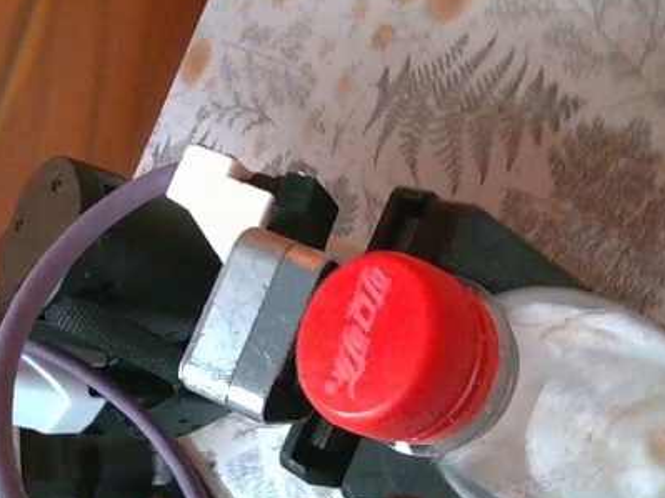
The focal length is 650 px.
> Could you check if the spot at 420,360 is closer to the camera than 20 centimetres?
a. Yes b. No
a
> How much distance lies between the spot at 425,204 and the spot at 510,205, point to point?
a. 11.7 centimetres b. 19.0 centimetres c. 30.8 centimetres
b
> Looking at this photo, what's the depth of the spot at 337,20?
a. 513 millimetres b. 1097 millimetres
a
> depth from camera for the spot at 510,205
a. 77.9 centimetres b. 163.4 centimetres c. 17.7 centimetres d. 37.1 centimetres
d
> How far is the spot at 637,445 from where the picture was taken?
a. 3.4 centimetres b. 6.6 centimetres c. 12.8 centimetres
c
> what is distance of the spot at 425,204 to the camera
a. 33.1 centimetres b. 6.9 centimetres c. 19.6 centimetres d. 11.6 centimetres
c
